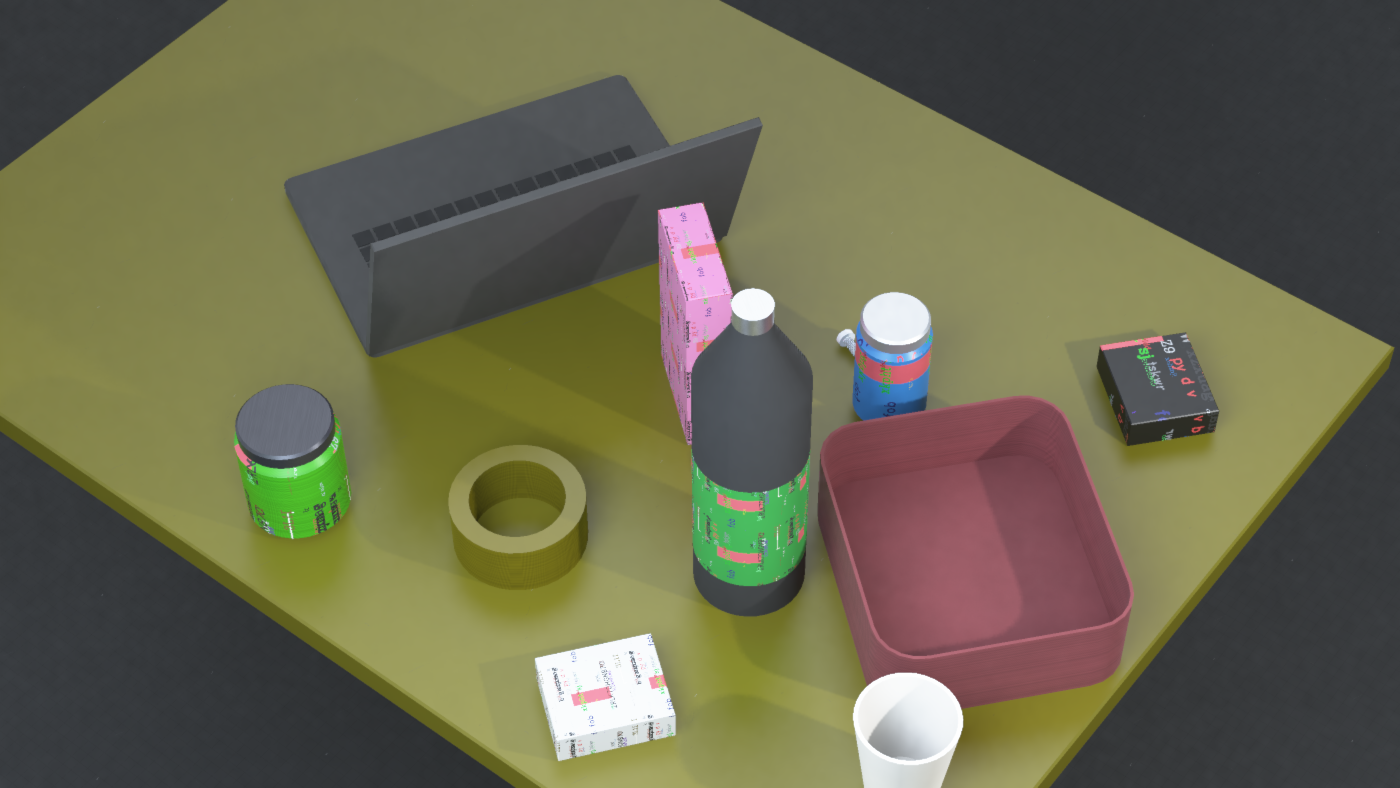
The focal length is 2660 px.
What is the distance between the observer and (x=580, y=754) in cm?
197.6

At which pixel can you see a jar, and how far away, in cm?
[292,461], 203.7 cm

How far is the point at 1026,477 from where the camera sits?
2143 mm

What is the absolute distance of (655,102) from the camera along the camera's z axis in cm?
243.2

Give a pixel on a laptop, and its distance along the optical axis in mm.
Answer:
(516, 231), 2116 mm

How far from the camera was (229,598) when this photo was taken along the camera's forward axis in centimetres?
281.6

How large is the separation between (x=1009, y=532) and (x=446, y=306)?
0.497 meters

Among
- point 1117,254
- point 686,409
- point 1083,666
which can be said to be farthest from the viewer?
point 1117,254

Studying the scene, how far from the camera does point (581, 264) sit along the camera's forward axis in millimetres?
2235

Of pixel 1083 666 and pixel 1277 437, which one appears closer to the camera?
pixel 1083 666

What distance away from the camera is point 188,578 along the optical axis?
2833mm

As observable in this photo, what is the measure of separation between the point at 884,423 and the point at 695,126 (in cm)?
44.1

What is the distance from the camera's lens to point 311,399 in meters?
2.070

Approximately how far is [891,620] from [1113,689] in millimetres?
177

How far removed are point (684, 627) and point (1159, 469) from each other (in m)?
0.414

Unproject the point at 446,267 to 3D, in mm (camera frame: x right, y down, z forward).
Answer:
(-202, -101, 2123)

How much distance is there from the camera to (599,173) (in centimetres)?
209.0

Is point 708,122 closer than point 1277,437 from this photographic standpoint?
No

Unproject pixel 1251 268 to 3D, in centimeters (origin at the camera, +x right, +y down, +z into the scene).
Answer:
(64.6, -14.7, 311.6)
